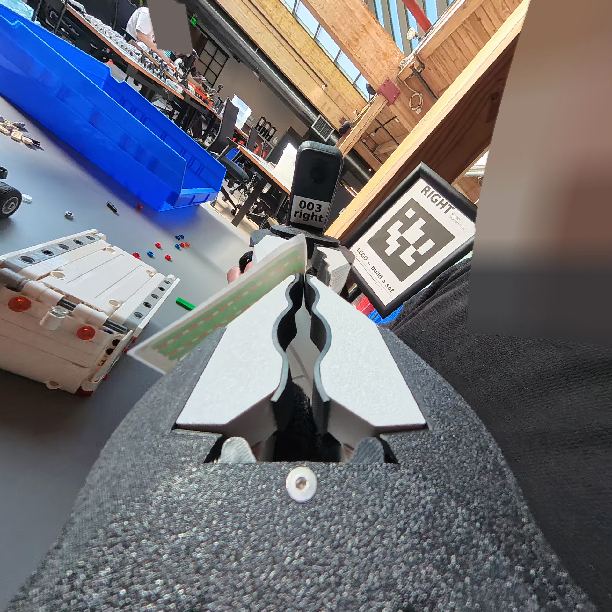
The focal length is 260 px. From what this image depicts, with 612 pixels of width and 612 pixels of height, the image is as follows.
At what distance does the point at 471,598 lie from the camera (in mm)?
38

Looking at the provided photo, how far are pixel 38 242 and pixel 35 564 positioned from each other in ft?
0.819

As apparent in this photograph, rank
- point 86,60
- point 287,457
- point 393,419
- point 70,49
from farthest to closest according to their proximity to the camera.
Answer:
point 86,60 > point 70,49 > point 287,457 > point 393,419

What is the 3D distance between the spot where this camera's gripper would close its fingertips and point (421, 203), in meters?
0.595

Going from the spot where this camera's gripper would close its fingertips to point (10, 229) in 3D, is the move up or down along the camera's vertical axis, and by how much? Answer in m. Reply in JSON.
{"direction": "up", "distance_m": 0.054}

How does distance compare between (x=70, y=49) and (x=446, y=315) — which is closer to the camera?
(x=446, y=315)

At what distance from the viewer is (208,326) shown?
0.134 m

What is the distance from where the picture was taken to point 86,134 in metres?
0.389

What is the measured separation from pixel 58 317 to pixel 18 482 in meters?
0.085

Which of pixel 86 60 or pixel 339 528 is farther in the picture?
pixel 86 60

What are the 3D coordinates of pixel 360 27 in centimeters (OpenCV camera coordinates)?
(87.4, -451.1, 415.5)

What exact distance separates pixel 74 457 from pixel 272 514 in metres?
0.176

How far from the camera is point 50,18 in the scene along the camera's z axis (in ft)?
6.414

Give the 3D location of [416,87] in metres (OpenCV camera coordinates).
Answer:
(1.889, -3.727, 4.380)

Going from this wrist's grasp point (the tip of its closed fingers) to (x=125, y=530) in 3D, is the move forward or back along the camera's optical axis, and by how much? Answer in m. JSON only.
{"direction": "back", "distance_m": 0.109}

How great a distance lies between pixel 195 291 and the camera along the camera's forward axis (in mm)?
349

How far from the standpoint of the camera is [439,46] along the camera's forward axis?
3490 millimetres

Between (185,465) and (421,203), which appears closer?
(185,465)

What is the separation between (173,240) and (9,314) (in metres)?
0.292

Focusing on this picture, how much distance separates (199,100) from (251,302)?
4.782 meters

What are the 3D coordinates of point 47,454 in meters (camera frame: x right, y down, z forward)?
(-0.146, 0.084, 0.145)

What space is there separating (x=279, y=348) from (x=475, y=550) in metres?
0.064

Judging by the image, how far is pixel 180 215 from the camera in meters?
0.490

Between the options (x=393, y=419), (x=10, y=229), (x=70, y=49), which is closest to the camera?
(x=393, y=419)

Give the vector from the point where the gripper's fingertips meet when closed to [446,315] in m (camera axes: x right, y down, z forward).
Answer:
(0.161, 0.025, 0.142)

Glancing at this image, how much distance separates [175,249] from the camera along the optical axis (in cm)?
39.1

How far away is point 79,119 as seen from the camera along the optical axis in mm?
379
